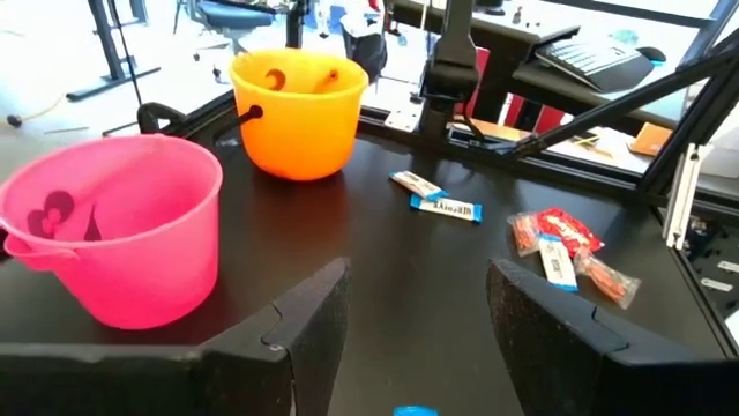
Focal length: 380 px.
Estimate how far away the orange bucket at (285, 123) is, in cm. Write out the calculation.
Actual size: about 14.7 cm
Opposite edges: (237, 104), (356, 125)
Size in pixels = sqrt((356 - 237)^2 + (125 - 104)^2) = 121 px
Distance from the camera = focal length * actual size / size in pixels = 380 * 14.7 / 121 = 46.2 cm
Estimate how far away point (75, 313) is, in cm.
32.0
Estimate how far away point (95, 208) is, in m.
0.341
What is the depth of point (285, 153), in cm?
46.3
